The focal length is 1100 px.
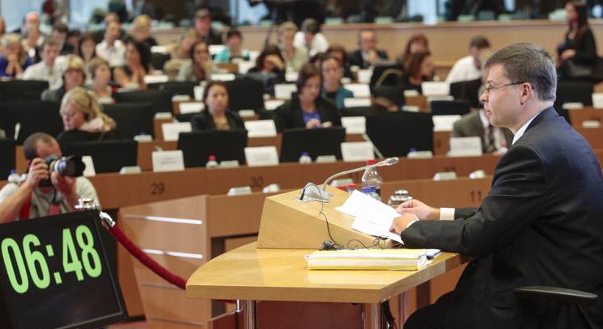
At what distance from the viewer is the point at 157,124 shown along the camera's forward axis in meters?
8.86

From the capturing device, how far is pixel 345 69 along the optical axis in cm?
1283

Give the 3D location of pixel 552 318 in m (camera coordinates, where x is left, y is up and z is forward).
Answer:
(-0.71, -0.44, 3.10)

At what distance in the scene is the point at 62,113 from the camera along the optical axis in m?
6.87

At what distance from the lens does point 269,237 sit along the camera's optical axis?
11.2ft

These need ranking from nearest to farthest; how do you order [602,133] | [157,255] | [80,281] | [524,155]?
[524,155], [80,281], [157,255], [602,133]

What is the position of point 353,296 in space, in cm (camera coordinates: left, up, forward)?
(-13, -33, 274)

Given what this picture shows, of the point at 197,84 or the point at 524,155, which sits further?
the point at 197,84

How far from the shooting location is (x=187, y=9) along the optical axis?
19.7 metres

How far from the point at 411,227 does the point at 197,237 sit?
6.67 feet

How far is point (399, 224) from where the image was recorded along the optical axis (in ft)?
11.1

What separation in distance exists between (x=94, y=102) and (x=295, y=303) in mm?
3808

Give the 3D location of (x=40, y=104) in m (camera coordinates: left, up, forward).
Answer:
(1.97, 0.45, 8.27)

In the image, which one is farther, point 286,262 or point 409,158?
point 409,158

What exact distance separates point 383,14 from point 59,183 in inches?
491

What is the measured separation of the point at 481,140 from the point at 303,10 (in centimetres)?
780

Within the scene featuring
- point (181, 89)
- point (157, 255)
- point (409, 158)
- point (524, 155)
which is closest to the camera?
point (524, 155)

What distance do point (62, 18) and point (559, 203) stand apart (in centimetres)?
1695

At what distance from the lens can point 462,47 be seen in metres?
15.3

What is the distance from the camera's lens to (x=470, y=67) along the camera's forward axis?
477 inches

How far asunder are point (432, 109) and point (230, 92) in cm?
183

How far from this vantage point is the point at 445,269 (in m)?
3.06

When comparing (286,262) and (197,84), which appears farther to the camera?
(197,84)
